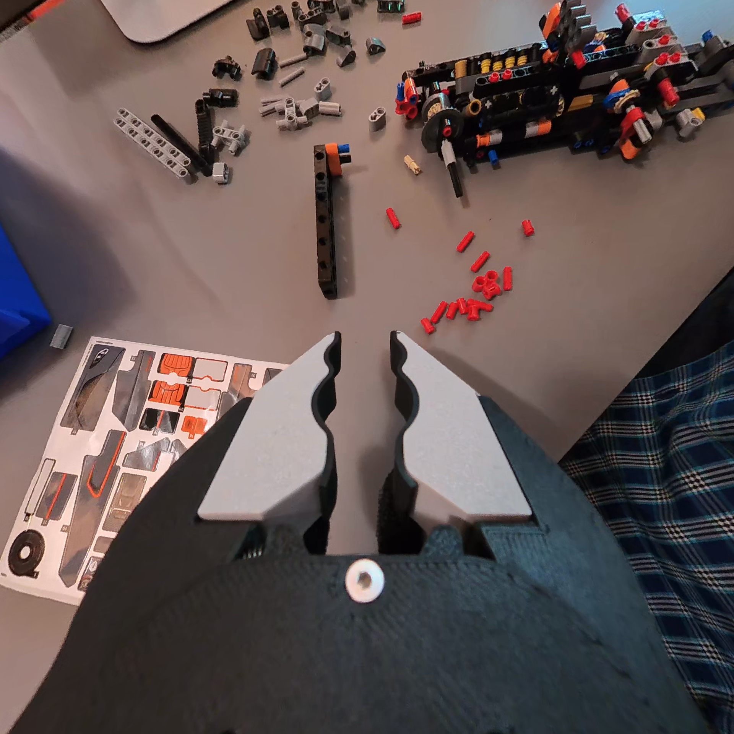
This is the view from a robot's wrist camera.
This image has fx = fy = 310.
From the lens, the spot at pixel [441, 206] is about 21.7cm away.
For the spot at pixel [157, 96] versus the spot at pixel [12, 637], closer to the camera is the spot at pixel [12, 637].
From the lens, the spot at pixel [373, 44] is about 24.4cm away.
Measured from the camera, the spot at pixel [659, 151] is 21.3cm away.
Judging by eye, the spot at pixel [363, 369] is 19.6cm from the camera.
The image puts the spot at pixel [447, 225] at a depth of 21.4cm.
